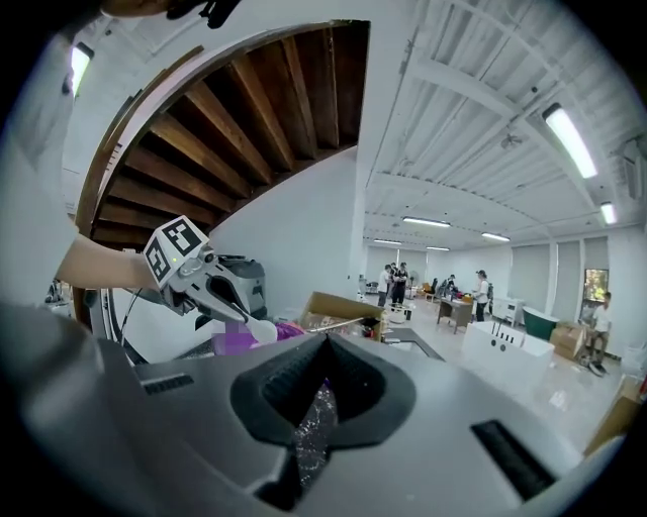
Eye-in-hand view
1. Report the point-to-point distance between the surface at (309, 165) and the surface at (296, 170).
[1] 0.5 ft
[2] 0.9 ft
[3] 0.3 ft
[1]
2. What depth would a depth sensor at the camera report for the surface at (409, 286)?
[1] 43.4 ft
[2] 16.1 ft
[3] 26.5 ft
[2]
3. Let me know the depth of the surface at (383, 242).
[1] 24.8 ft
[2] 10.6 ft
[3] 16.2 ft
[3]
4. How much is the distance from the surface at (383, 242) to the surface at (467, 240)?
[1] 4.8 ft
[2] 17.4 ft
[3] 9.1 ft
[3]
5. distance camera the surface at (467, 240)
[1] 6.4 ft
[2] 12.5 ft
[2]
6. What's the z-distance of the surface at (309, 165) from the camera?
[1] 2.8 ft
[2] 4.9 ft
[2]
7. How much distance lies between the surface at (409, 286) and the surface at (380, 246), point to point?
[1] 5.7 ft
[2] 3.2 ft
[1]
